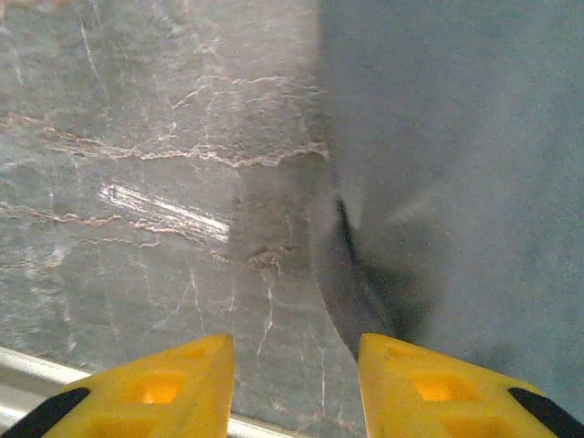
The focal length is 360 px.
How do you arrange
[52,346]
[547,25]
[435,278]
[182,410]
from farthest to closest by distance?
1. [52,346]
2. [435,278]
3. [547,25]
4. [182,410]

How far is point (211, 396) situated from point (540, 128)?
0.360 feet

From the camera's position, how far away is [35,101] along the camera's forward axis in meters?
0.11

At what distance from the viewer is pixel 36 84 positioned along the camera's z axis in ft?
0.35

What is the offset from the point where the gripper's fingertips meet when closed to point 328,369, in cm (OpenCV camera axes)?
(1.1, 2.0, 3.5)

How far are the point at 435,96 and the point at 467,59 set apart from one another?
0.48 inches

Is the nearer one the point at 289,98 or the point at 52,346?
the point at 289,98

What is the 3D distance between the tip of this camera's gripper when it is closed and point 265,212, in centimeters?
4.3

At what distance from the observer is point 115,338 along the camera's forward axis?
0.433ft

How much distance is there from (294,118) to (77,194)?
0.08 metres

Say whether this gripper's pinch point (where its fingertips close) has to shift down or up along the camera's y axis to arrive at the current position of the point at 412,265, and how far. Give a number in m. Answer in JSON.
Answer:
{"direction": "up", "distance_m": 0.020}

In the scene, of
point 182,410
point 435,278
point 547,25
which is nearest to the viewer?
point 182,410

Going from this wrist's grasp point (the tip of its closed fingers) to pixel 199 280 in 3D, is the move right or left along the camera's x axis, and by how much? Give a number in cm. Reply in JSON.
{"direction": "left", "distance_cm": 3.3}

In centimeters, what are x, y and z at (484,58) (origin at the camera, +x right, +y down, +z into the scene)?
(5.1, -4.3, 9.6)

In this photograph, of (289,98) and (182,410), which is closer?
(182,410)

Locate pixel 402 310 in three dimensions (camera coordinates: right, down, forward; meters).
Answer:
(0.036, 0.032, 0.119)

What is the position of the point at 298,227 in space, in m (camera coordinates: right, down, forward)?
(0.001, 0.004, 0.114)

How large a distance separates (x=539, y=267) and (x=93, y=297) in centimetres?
15.2

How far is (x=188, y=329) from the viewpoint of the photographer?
0.421ft

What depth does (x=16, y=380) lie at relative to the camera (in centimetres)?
14.0

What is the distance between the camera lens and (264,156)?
0.355 ft

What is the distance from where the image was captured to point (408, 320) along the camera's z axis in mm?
120

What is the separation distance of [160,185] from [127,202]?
1.3 centimetres

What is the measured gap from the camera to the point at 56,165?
0.374 feet

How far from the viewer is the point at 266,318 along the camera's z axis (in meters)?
0.12

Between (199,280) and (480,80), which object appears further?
(199,280)

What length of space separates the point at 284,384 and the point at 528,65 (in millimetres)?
129
